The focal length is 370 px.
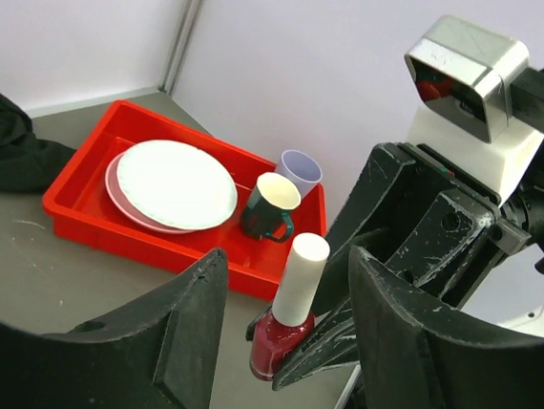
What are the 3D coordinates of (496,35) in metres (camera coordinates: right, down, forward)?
(0.083, -0.062, 0.133)

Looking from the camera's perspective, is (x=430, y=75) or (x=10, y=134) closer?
(x=430, y=75)

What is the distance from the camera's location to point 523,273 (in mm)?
672

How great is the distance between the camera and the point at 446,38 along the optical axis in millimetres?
144

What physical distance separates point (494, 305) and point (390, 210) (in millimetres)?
692

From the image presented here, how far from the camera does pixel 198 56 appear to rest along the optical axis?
2.853 ft

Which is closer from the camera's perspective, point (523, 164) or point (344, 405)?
point (523, 164)

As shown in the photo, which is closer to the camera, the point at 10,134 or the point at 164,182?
the point at 10,134

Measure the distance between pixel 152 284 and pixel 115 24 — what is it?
50.3 centimetres

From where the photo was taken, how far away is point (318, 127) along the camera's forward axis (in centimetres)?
77.3

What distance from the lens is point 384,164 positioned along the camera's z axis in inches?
7.02

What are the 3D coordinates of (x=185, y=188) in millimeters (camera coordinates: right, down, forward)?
(-153, -28, 666)

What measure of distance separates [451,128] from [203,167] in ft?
1.91

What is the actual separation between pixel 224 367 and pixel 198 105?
2.054ft

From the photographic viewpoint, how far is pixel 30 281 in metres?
0.49

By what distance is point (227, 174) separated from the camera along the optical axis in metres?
0.72

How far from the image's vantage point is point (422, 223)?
0.16 metres

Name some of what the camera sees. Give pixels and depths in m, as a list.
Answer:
- white cap [302, 279]: 0.146 m
- red tray [98, 222]: 0.502 m
- lilac cup [299, 169]: 0.743 m
- dark green mug [265, 212]: 0.645 m
